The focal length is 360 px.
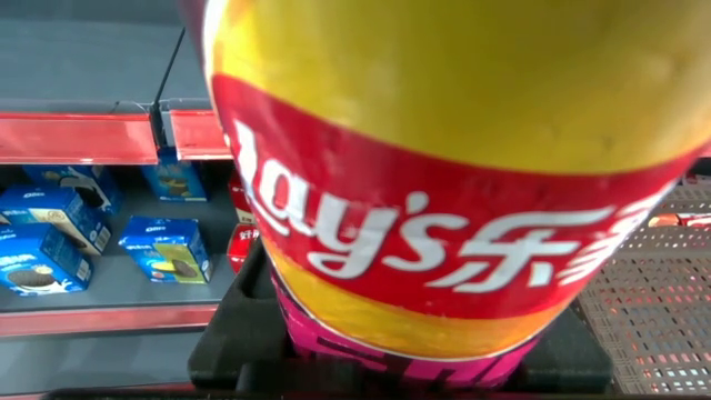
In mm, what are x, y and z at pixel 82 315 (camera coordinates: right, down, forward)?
(-315, 135, 417)

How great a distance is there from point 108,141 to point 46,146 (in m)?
0.04

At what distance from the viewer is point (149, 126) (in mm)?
237

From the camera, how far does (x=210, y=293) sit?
440 mm

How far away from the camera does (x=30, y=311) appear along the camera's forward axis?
409mm

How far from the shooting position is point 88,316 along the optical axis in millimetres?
418

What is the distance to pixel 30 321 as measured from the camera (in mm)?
409

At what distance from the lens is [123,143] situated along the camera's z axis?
0.24 meters

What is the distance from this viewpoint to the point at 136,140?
0.797 feet

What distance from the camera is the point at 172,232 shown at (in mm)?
391

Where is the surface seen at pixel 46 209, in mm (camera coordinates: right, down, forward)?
(-314, 11, 367)

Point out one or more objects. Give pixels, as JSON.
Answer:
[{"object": "cart mesh", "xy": [657, 322]}]
